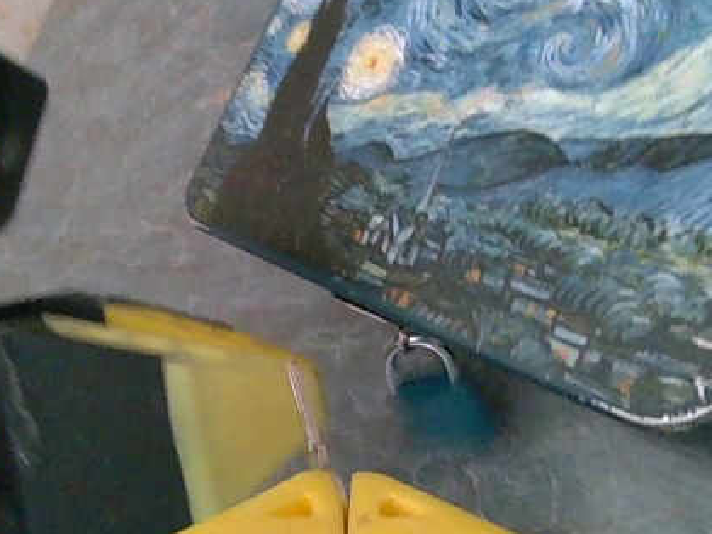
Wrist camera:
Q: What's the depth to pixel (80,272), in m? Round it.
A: 0.42
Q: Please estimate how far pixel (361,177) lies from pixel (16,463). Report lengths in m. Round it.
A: 0.10
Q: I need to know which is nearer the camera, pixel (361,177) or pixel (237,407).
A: pixel (237,407)
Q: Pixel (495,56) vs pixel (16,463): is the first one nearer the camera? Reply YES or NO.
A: NO
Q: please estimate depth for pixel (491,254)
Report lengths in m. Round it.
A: 0.14
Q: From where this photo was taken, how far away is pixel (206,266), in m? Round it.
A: 0.33
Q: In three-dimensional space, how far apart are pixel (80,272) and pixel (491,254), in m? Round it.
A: 0.34
